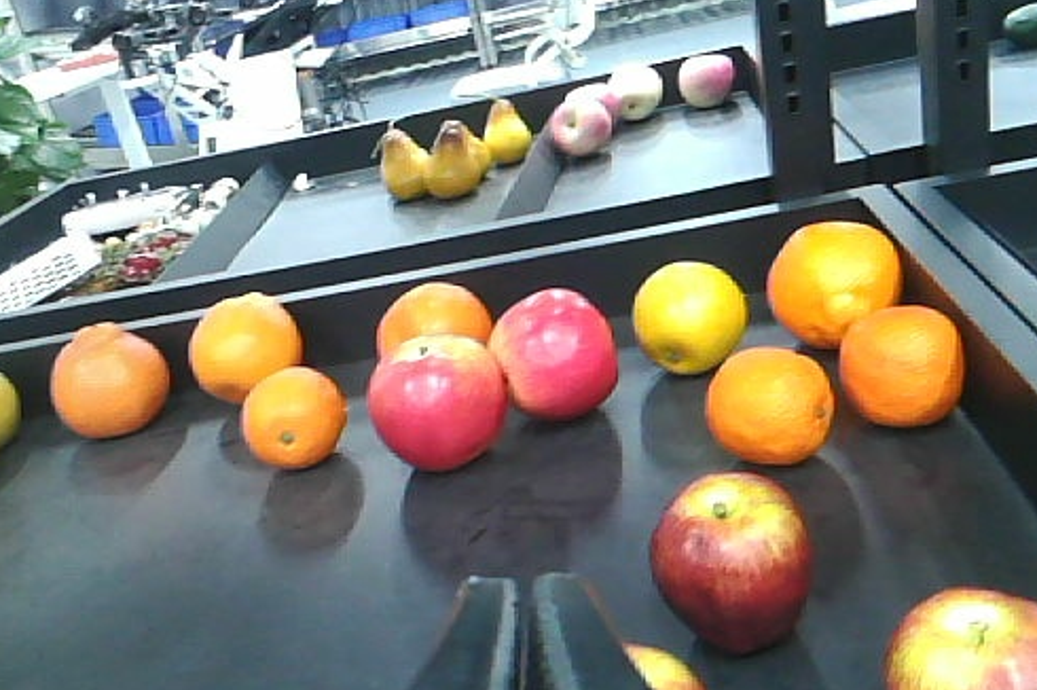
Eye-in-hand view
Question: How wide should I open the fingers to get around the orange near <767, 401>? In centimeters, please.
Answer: Roughly 7.4 cm.

